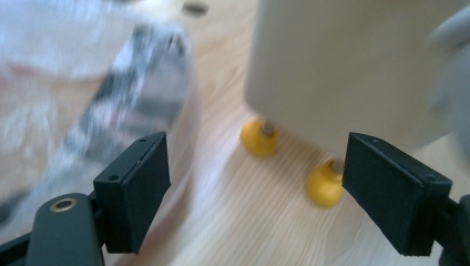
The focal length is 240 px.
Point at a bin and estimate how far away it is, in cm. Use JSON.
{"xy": [355, 67], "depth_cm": 14.4}
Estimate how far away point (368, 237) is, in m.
0.228
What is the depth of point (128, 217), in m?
0.066
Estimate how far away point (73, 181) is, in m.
0.129
